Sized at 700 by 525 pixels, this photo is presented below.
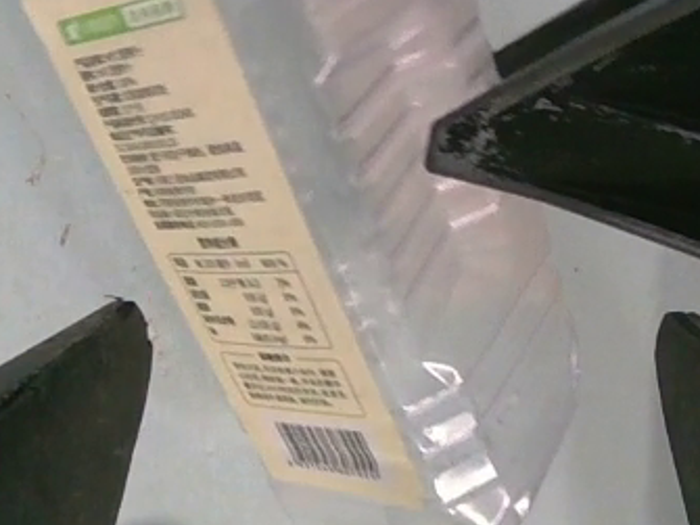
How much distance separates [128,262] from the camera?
0.249m

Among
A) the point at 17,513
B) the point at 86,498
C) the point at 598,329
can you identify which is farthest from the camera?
the point at 598,329

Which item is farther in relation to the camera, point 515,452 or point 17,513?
point 515,452

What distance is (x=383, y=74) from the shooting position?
0.193 m

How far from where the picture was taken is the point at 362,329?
0.192 m

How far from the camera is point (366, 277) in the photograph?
0.189m

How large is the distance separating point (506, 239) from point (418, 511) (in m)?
0.070

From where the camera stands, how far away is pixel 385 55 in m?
0.194

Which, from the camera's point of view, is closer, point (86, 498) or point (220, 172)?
point (86, 498)

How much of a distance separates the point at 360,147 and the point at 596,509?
0.908 ft

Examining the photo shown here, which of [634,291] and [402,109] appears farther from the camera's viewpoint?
[634,291]

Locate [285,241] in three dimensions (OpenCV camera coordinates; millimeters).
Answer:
(-13, -4, 184)

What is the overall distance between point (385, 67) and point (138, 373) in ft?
0.281

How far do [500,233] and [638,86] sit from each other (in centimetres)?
5.7

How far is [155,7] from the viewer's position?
0.162 m

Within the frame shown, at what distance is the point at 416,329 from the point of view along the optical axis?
20.0 cm

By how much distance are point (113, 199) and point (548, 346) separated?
0.122 meters

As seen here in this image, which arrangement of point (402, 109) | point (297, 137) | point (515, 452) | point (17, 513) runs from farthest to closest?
1. point (515, 452)
2. point (402, 109)
3. point (297, 137)
4. point (17, 513)

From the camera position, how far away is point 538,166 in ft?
0.625

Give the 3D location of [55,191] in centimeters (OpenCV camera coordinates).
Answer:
(-7.5, -1.8, 23.4)

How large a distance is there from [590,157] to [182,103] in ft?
0.276

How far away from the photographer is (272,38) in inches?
6.66

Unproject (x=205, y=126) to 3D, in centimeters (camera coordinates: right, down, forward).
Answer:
(-2.7, -2.6, 17.4)
